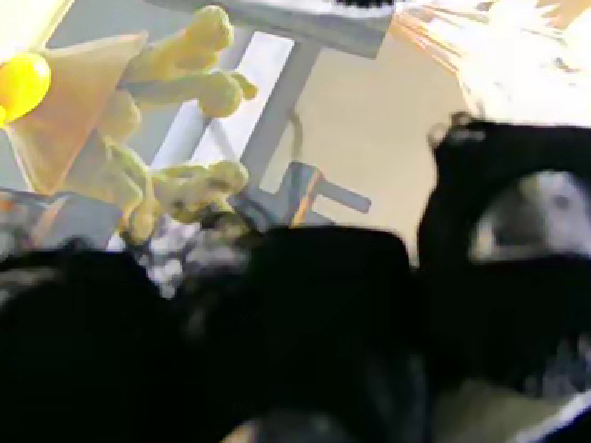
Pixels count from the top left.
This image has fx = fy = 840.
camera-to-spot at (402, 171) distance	55.5 cm
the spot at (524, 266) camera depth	7.2 cm
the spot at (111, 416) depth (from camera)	6.9 cm
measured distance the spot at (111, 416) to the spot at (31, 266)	1.6 cm
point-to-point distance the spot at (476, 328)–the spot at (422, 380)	0.6 cm
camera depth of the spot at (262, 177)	51.5 cm
